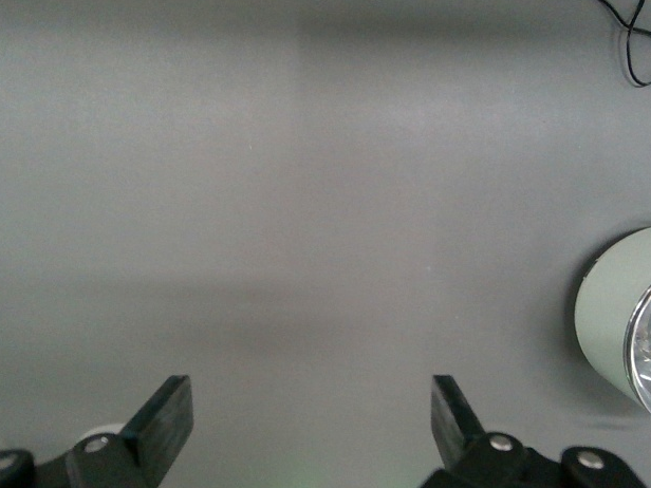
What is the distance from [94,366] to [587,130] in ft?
2.701

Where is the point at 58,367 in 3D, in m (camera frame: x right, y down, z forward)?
(-0.439, 0.203, 0.671)

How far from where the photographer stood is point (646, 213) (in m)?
0.562

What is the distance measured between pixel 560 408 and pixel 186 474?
61.7 cm

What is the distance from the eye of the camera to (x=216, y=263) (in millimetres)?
621

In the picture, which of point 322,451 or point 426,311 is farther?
point 322,451

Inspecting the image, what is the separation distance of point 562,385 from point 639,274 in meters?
0.217

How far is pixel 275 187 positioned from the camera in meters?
0.595

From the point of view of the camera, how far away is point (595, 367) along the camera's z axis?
560 millimetres

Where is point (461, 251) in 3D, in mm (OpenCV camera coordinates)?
(197, 12, 590)

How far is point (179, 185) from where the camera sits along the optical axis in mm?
605

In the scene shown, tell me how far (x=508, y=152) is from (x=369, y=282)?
0.268 meters

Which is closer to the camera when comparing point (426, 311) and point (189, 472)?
point (426, 311)

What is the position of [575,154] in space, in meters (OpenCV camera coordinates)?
(0.345, -0.123, 0.556)

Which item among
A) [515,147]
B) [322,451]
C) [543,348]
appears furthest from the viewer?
[322,451]

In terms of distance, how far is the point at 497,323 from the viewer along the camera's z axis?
0.604 metres

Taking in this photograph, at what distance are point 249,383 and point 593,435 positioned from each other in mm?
541

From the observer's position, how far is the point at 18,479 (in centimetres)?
9.6

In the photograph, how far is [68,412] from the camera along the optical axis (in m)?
0.684

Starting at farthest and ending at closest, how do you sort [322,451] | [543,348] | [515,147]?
[322,451] → [543,348] → [515,147]

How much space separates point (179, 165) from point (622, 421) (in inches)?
30.49

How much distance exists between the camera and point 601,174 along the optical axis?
557mm

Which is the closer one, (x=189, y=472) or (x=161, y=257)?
(x=161, y=257)
